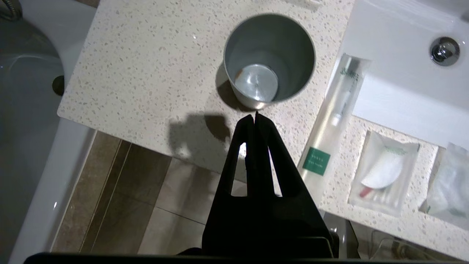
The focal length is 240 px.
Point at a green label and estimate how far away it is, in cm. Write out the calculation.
Position in the image: (316, 161)
Endpoints: (312, 171), (320, 150)
Span in the image = sqrt((320 - 312)**2 + (171 - 150)**2) = 22 px
Actual span ~ 2.8 cm
Depth = focal length * actual span / span in the image = 240 * 2.8 / 22 = 30.5 cm
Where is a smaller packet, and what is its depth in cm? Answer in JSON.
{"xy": [449, 187], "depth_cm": 29.9}
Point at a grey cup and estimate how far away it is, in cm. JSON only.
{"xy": [269, 61], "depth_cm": 28.9}
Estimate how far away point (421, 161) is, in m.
0.310
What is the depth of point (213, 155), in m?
0.305
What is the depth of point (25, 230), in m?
0.533
